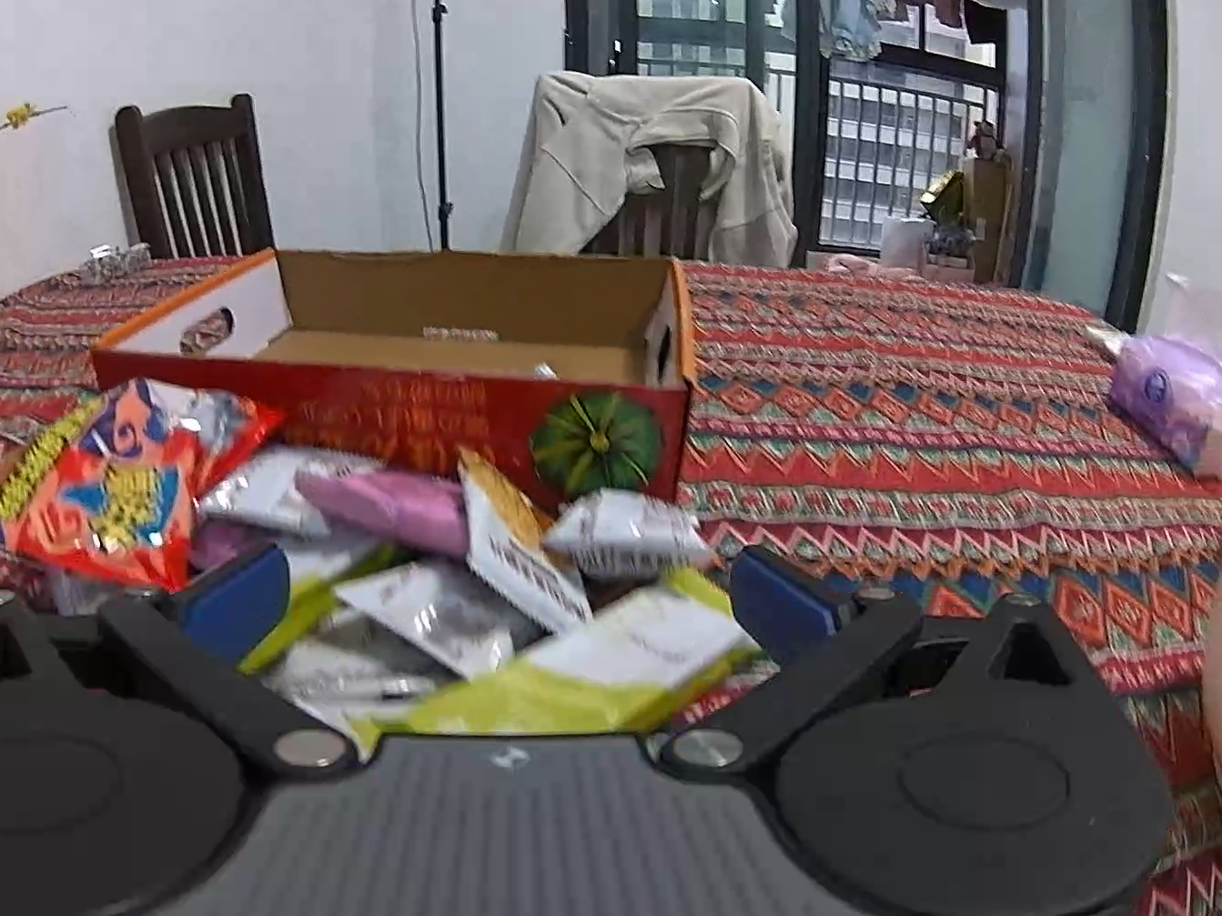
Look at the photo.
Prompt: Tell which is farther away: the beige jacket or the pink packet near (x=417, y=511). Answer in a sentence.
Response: Comparing the beige jacket with the pink packet near (x=417, y=511), the object at greater depth is the beige jacket.

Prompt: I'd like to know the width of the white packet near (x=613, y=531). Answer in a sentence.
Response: The breadth of the white packet near (x=613, y=531) is about 3.3 centimeters.

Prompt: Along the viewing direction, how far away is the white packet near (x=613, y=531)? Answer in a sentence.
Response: The z-distance from the camera to the white packet near (x=613, y=531) is 24.3 centimeters.

